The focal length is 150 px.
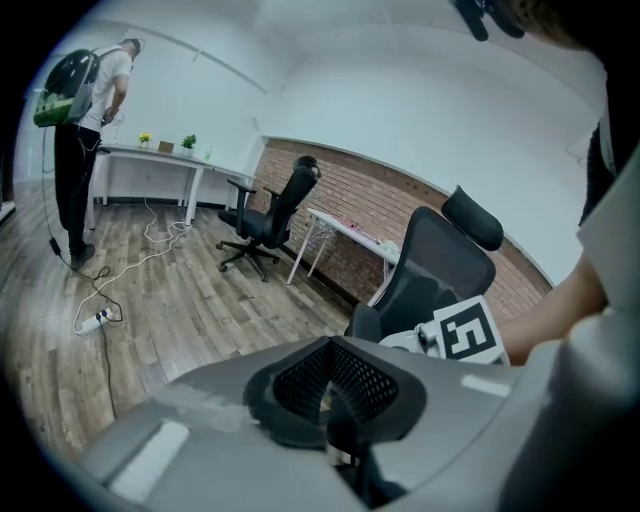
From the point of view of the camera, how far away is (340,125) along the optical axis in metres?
1.285

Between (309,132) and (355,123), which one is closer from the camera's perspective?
(355,123)

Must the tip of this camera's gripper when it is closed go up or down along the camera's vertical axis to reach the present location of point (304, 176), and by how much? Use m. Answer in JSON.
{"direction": "up", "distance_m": 0.650}

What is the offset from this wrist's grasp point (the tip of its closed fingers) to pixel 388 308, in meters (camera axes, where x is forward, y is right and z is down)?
(0.437, 0.246, 0.127)

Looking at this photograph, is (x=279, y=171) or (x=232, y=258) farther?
(x=279, y=171)

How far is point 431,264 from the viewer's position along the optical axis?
1.685 feet

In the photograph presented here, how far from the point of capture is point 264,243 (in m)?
1.161

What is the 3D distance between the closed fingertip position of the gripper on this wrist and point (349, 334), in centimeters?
21.9

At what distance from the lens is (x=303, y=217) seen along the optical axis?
5.869 ft

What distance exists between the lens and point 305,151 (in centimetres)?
166.6

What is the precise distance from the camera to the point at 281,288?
1.328 metres

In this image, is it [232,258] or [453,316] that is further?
[232,258]

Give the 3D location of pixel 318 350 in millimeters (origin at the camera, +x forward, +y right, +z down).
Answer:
(88, -3, 56)

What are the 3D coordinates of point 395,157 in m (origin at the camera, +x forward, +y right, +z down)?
(1.105, 0.640, -0.931)

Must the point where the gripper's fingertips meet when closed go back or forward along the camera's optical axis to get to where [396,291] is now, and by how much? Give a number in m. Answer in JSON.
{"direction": "forward", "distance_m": 0.426}

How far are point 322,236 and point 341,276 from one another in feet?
1.653

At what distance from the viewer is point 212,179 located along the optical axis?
1.803 meters

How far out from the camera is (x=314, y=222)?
118.3cm

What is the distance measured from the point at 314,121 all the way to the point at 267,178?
41.14 inches

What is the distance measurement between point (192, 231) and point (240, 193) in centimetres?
97.8

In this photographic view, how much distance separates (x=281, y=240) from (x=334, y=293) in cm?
83.1

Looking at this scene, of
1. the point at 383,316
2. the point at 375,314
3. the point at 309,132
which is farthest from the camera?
the point at 309,132

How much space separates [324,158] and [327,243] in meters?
1.010

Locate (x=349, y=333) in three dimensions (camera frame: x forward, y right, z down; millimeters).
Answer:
(303, 56, 153)

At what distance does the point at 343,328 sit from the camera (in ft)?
4.051

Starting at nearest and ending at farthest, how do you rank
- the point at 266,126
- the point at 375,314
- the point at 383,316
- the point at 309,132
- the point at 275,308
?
the point at 375,314, the point at 383,316, the point at 275,308, the point at 309,132, the point at 266,126

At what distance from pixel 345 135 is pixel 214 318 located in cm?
194.7
